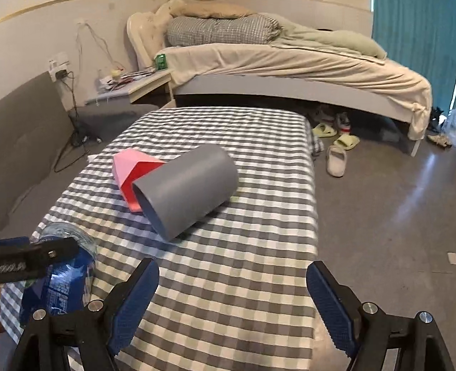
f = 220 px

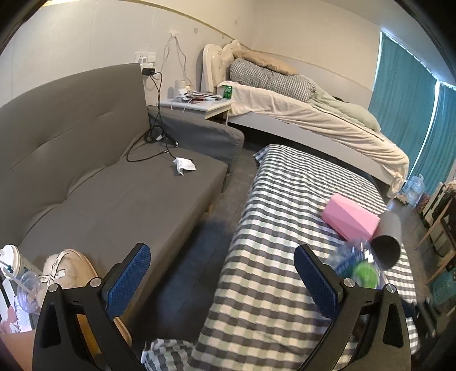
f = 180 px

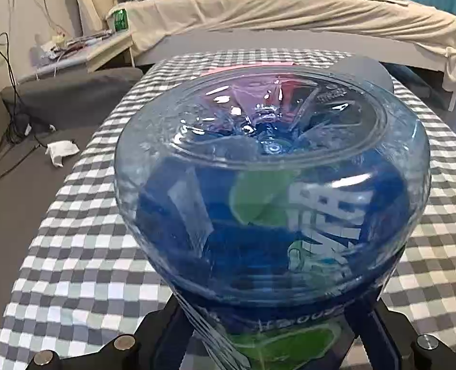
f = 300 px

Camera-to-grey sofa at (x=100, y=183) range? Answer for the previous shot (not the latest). roughly 57 centimetres
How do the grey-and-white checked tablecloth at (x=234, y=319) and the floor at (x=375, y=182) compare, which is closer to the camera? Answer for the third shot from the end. the grey-and-white checked tablecloth
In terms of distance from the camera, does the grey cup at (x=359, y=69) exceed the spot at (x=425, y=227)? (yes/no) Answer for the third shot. yes
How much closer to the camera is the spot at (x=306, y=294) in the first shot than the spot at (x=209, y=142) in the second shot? 62 centimetres
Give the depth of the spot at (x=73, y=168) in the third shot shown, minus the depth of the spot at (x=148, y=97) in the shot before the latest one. -63 centimetres
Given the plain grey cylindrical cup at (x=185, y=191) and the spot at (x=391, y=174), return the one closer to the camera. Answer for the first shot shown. the plain grey cylindrical cup at (x=185, y=191)
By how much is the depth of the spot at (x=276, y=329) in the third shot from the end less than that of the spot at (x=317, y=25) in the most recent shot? 109 centimetres
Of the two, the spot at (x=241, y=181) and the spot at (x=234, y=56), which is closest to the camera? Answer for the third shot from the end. the spot at (x=241, y=181)
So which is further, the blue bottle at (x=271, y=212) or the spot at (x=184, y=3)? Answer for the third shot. the spot at (x=184, y=3)
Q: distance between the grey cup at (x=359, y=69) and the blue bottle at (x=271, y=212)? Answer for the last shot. roughly 22 centimetres
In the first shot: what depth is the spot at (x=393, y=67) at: roughly 95 centimetres
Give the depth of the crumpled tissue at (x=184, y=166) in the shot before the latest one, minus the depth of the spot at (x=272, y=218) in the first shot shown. 42 centimetres
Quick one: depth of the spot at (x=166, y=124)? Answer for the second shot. roughly 81 centimetres
